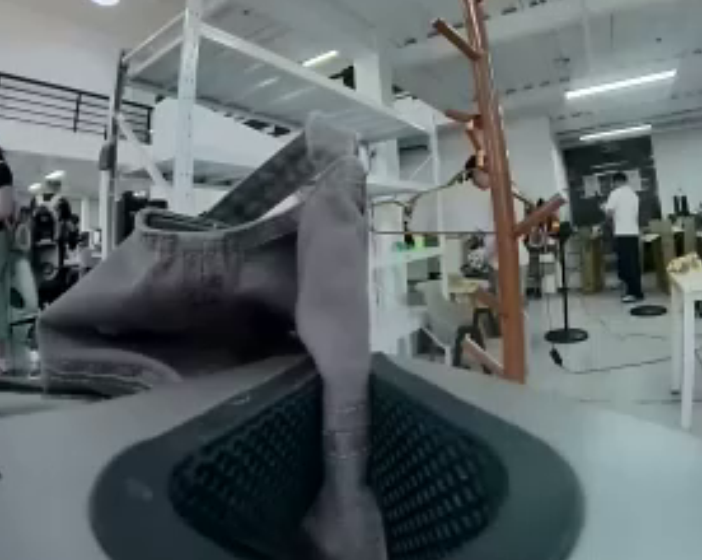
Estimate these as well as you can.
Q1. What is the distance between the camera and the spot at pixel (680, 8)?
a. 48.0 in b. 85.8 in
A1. b

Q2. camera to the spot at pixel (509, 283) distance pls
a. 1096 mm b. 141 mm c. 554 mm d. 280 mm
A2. c

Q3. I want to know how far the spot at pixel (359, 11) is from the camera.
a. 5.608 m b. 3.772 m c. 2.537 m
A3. c

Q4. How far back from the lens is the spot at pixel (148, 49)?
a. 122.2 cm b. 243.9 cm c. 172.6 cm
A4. a

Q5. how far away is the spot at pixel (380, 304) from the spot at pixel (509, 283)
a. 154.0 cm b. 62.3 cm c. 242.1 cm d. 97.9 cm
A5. c

